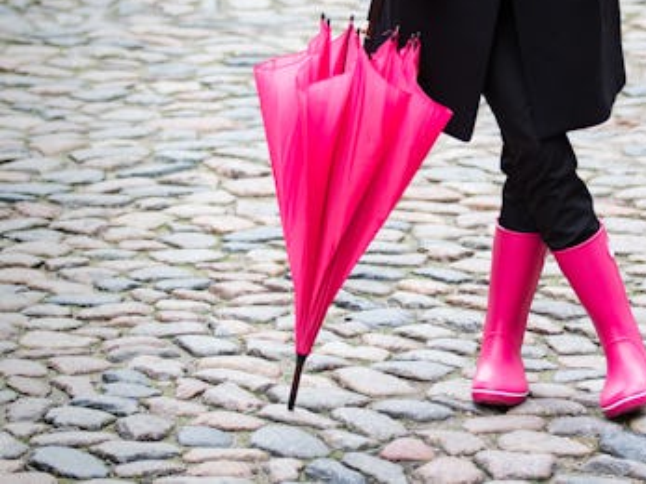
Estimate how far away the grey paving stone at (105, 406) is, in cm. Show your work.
Edge pixels: (73, 399), (137, 409)
True size ≈ 15.8 cm
Apparent size = √((137 - 73)² + (409 - 399)²) = 65 px
Focal length ≈ 3080 px
Distance from the camera = focal length · true size / apparent size = 3080 · 15.8 / 65 = 748.7 cm
